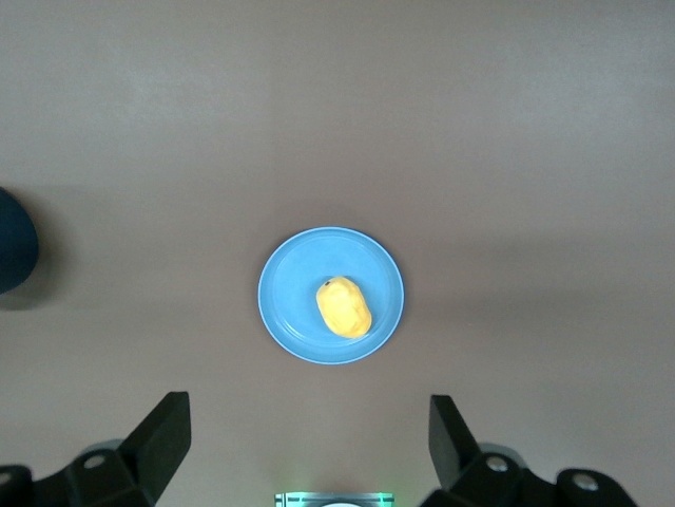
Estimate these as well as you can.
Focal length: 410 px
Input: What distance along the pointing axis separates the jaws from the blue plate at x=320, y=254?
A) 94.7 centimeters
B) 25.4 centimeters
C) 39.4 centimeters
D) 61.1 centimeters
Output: C)
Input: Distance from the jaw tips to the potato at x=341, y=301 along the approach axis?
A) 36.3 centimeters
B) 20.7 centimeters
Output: A)
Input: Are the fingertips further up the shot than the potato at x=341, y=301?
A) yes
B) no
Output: B)
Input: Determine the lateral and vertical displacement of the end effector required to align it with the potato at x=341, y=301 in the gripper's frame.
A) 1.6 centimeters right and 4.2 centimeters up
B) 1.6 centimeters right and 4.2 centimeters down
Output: B)
